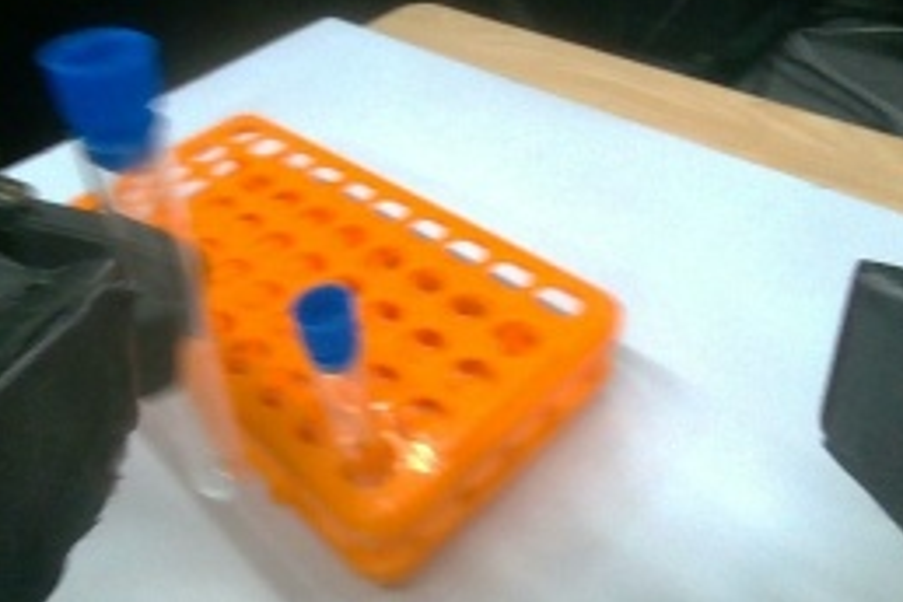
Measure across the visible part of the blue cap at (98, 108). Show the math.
Physical size ≈ 2.1 cm
Endpoints: (98, 29), (98, 162)
Size in pixels = 162 − 29 = 133 px
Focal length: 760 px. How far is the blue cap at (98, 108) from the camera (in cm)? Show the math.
Distance from the camera = focal length × physical size / size in pixels = 760 × 2.1 / 133 = 12.0 cm
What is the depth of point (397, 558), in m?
0.232
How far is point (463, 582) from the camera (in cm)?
24.6
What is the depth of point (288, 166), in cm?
36.6
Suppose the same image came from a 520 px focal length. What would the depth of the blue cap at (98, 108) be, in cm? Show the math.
Distance from the camera = focal length × physical size / size in pixels = 520 × 2.1 / 133 = 8.2 cm
